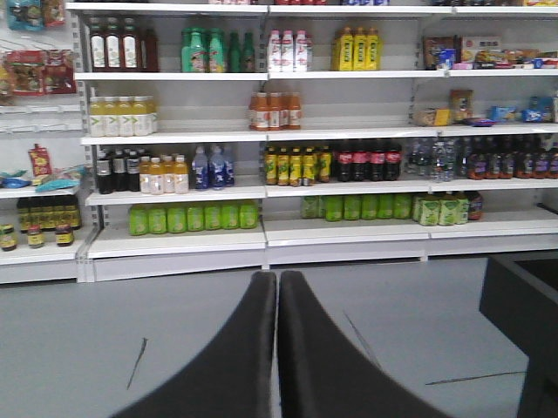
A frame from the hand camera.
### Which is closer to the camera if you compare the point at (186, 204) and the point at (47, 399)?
It looks like the point at (47, 399) is nearer.

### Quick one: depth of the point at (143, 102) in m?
Close to 2.13 metres.

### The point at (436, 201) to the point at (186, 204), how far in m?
The distance is about 1.40 metres.

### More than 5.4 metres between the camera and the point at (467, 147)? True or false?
false

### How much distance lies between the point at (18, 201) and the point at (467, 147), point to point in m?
~2.50 metres

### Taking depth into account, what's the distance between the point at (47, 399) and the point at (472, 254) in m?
2.18 metres

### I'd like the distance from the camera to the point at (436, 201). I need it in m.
Somewhere near 2.44 metres.

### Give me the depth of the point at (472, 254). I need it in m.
I'd estimate 2.50 metres.

